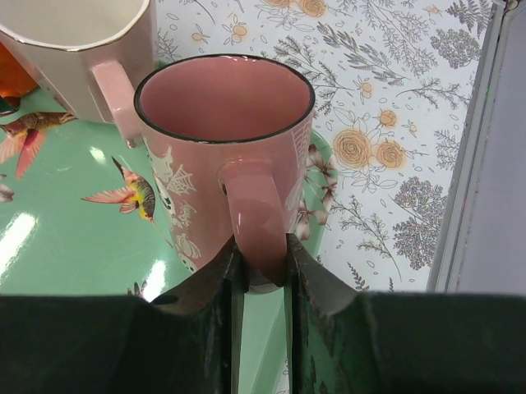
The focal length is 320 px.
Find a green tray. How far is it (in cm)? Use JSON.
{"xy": [74, 246], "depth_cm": 23.0}
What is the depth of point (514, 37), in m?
0.420
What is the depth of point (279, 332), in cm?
25.1
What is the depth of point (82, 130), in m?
0.249
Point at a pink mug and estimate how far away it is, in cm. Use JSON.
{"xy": [185, 185], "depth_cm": 14.5}
